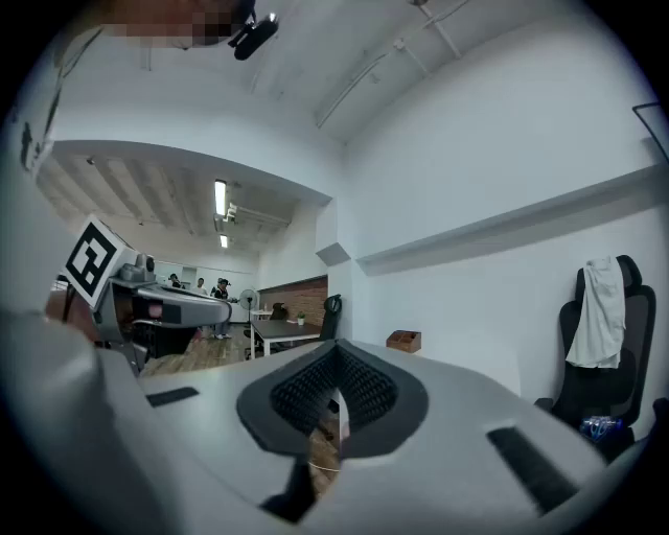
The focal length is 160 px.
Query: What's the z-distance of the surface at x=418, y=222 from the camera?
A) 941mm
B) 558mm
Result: A
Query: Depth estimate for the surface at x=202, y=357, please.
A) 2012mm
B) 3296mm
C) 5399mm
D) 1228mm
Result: A
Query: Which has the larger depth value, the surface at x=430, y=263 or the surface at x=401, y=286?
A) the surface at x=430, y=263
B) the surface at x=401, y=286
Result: B
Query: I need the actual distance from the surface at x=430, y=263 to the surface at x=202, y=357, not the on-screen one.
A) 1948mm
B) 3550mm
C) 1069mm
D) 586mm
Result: B
